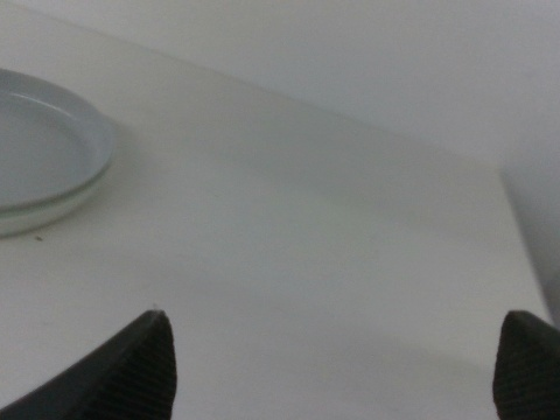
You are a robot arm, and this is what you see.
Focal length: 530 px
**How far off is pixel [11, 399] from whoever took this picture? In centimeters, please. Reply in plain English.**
The camera sees pixel [11, 399] at a depth of 25.5 centimeters.

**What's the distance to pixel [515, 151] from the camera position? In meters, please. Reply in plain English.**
Measured from the camera, pixel [515, 151] is 0.621 meters away.

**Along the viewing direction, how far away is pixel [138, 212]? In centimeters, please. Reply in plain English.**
From the lens, pixel [138, 212] is about 37.6 centimeters away.

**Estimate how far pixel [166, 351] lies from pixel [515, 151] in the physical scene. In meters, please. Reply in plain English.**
A straight line from pixel [515, 151] to pixel [166, 351] would be 0.603 meters long.

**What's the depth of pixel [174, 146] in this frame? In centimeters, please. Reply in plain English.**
The distance from the camera to pixel [174, 146] is 45.7 centimeters.

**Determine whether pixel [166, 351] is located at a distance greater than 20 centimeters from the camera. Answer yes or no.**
No.

